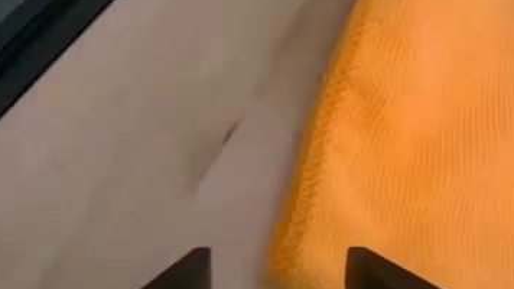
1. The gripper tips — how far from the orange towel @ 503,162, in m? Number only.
0.094
